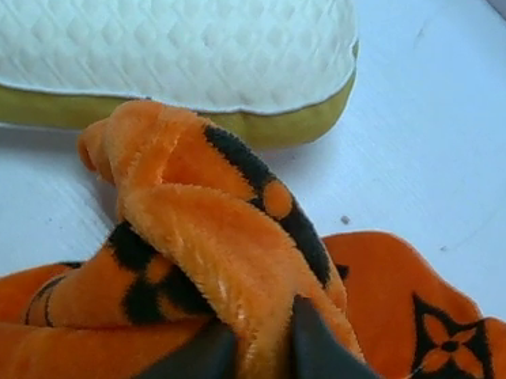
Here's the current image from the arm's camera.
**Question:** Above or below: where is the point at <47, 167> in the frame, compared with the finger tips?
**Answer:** above

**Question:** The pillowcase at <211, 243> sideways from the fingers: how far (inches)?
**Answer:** left by 0.5 inches

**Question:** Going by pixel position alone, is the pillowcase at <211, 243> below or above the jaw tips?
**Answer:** above

